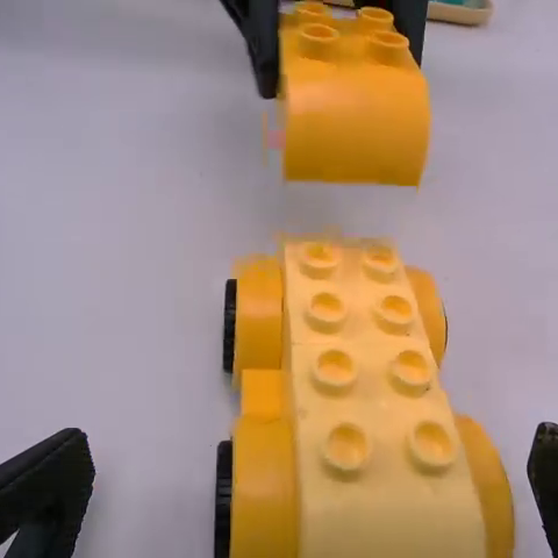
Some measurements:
The approach-axis offset between the TCP and the curved block at <353, 122> is 4 cm.
Getting the TCP in line with the curved block at <353, 122> takes 1 cm right and 6 cm up.
